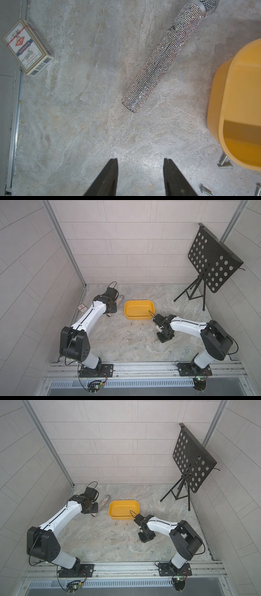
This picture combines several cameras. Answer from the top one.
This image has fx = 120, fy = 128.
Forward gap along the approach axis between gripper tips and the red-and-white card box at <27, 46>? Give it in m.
0.184 m
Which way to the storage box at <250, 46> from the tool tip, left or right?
right
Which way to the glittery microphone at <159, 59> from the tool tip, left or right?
right
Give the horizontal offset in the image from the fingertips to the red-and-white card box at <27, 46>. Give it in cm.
left: 22.3 cm
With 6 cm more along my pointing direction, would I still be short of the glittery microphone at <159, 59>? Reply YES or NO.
YES
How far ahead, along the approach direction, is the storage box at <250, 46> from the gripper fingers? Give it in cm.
9.7 cm
